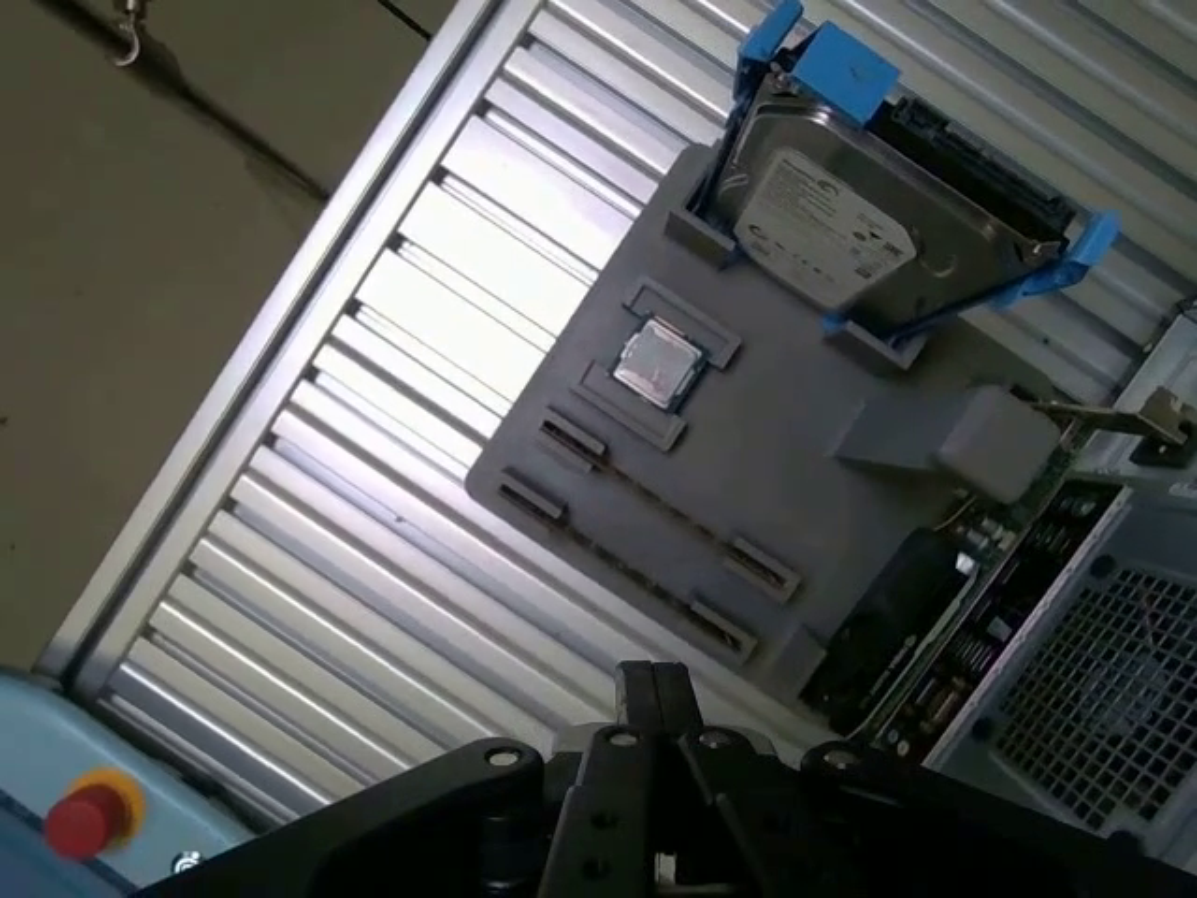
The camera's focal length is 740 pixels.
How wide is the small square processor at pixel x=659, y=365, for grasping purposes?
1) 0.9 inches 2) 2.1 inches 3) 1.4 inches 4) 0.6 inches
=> 3
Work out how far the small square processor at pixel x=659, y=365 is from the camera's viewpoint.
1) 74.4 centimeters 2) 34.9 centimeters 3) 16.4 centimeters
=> 2
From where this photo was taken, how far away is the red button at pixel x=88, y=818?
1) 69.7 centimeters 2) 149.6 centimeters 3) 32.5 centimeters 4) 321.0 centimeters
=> 3
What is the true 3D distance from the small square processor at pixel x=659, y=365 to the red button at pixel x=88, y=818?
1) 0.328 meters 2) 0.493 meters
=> 1
